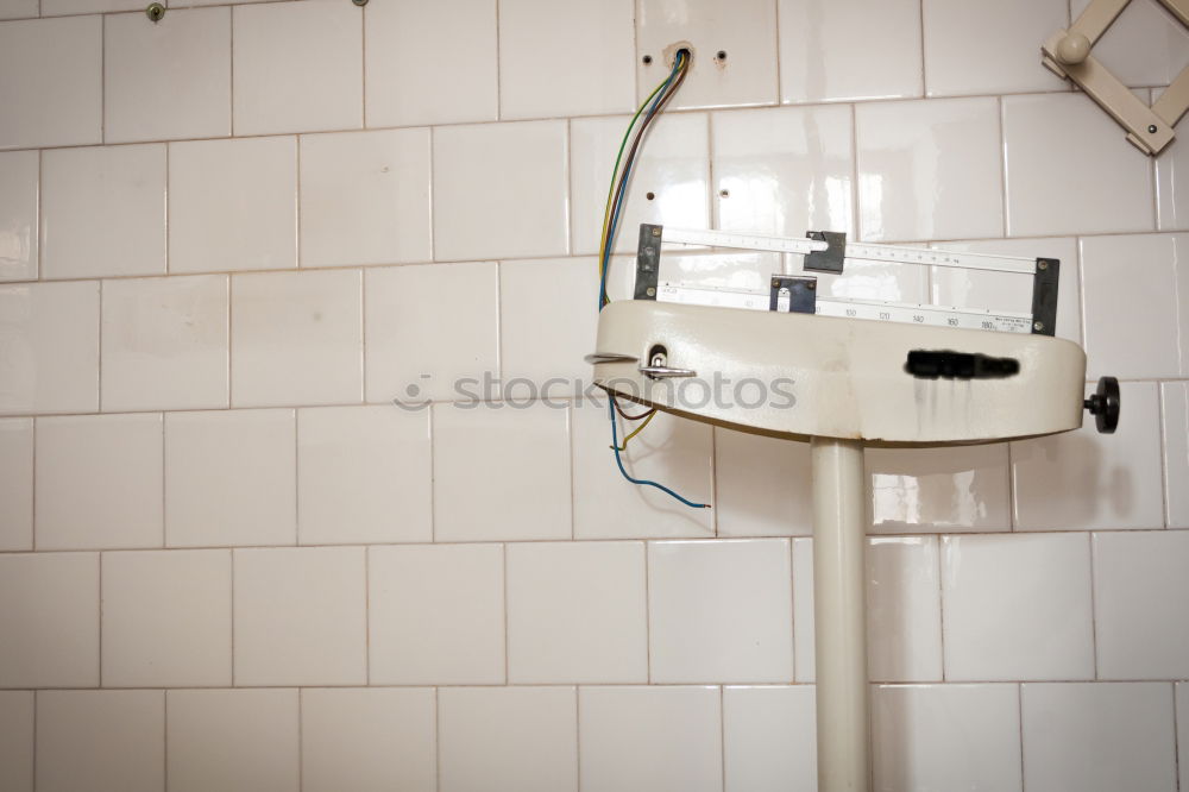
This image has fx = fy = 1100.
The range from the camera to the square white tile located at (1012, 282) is 1.108 m.
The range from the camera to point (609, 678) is 1.113 m.
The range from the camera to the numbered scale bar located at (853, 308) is 0.948 m.
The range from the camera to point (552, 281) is 1.139 m.
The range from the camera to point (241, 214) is 1.172 m.
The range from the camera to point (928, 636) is 1.094 m.
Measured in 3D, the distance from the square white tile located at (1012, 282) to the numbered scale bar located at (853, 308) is 0.257 m.
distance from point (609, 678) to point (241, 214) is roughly 0.622 m
